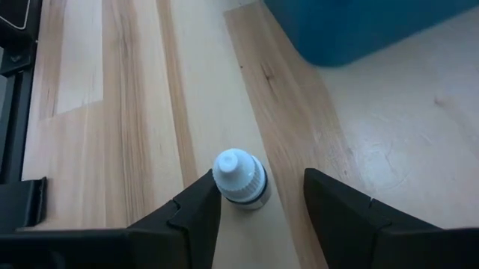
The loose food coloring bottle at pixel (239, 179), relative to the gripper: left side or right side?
left

